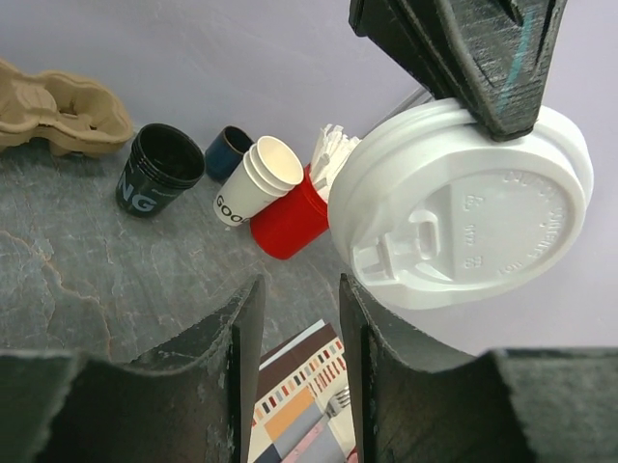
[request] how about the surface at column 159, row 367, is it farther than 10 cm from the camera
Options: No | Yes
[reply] No
